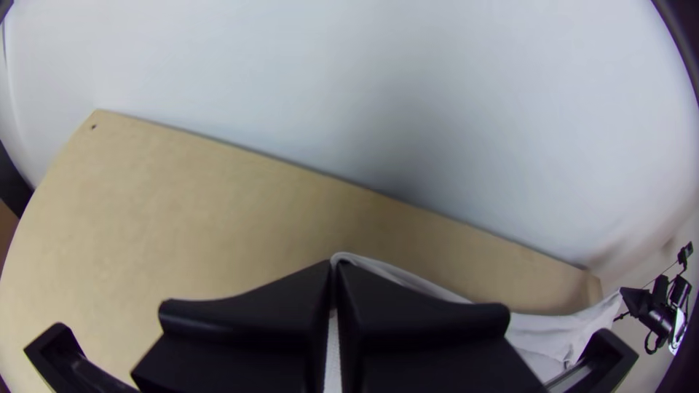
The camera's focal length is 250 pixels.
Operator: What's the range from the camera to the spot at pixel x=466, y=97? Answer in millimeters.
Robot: 168 millimeters
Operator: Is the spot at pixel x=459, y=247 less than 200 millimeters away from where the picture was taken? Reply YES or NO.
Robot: NO
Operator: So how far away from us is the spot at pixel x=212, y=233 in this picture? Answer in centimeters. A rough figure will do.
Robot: 16 centimeters
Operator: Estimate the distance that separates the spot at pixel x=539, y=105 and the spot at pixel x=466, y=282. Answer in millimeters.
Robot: 185 millimeters
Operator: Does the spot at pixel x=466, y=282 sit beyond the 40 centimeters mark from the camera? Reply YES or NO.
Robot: NO
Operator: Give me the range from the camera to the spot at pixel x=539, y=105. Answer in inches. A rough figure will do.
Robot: 6 inches
